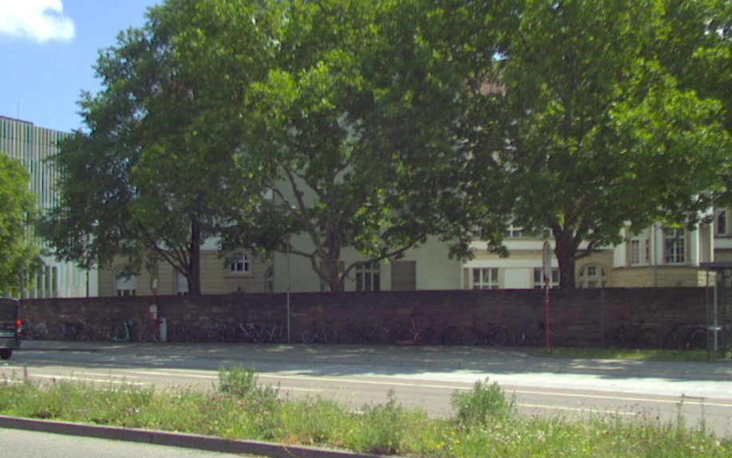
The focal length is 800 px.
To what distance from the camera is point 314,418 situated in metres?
7.87

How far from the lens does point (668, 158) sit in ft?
79.5

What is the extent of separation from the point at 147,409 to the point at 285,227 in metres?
26.8

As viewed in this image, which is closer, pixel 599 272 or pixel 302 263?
pixel 302 263

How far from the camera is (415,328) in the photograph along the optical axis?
3168cm

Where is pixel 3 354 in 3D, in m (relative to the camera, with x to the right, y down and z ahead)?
(-13.24, 4.43, 28.06)

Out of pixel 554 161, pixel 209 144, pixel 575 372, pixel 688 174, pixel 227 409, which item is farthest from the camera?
pixel 209 144

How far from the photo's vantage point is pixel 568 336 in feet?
100

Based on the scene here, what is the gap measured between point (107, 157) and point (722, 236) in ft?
149

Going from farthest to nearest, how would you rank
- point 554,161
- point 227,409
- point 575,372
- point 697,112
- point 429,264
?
point 429,264 > point 554,161 > point 697,112 > point 575,372 > point 227,409

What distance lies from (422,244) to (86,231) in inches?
631

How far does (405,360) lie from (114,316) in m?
20.5

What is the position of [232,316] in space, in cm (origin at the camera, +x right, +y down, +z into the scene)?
(-617, 394, 3626)

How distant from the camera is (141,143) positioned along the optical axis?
3448 centimetres

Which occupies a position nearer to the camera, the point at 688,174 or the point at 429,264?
the point at 688,174

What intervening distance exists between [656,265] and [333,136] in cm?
3626

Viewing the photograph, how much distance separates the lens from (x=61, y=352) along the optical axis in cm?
3464

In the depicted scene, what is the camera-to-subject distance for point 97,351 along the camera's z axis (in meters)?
34.5

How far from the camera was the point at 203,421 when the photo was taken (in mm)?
8549

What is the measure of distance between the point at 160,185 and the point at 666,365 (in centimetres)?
1988

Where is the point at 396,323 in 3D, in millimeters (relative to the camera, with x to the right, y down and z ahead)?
(1226, 3808, 33007)

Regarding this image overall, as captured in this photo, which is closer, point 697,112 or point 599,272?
point 697,112

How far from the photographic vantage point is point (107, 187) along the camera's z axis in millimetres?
33795
